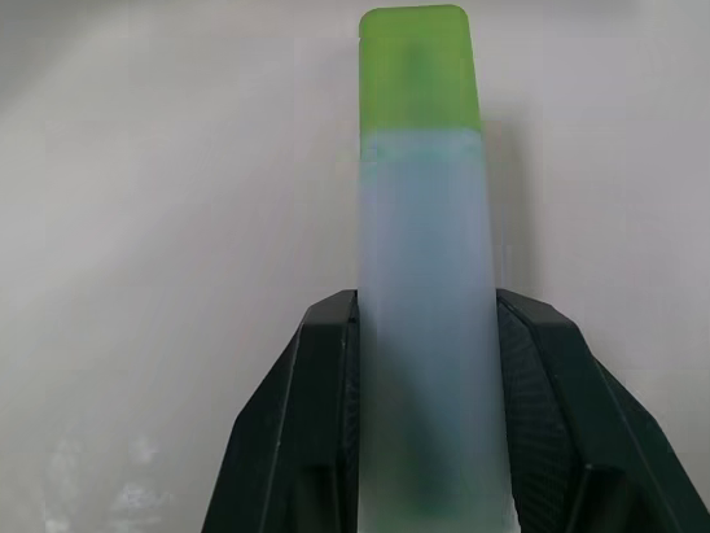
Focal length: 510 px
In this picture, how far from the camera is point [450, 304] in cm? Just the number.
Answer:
8.2
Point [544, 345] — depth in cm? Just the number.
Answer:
6.8
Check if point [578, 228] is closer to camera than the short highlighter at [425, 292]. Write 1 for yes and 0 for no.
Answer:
0
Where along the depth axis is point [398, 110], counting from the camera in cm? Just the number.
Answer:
9.6
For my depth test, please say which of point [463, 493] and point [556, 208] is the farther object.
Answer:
point [556, 208]
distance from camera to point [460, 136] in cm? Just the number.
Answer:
9.3
